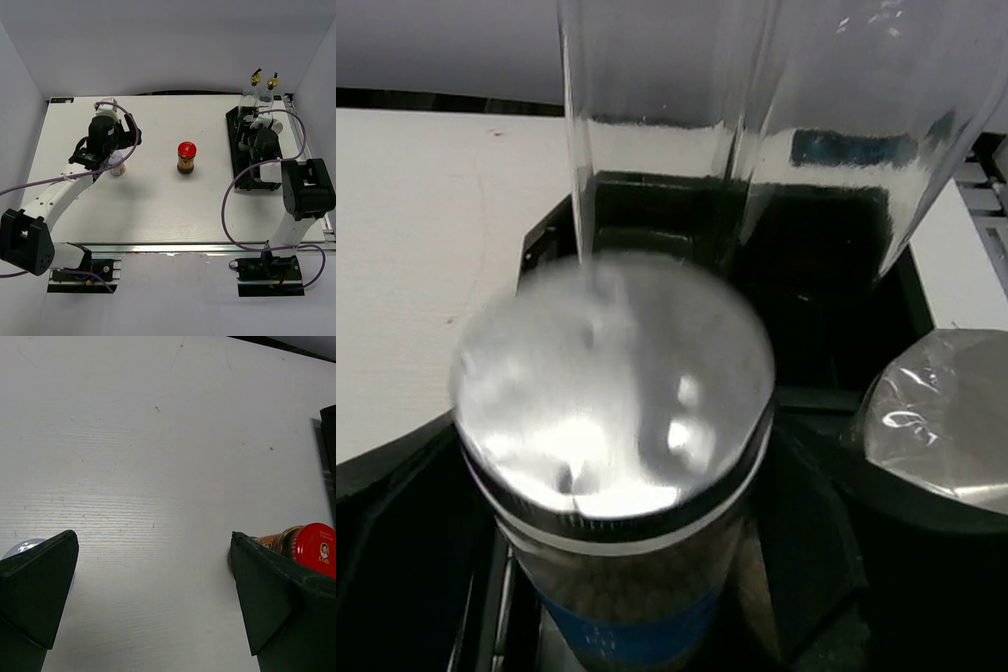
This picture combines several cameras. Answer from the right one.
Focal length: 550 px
Am I right that the blue-labelled shaker at column 617, row 406 is closer to the camera than the spot at column 825, row 37, or not?
a. No
b. Yes
b
Say the depth of the spot at column 564, row 362.
a. 42 millimeters
b. 67 millimeters
c. 168 millimeters
d. 106 millimeters
d
How far off is the spot at column 926, row 513 from whoever took this picture?
a. 51 millimeters
b. 73 millimeters
c. 103 millimeters
b
Work out how far the spot at column 465, row 159 is from the camera's viewpoint.
a. 362 millimeters
b. 750 millimeters
c. 1555 millimeters
a
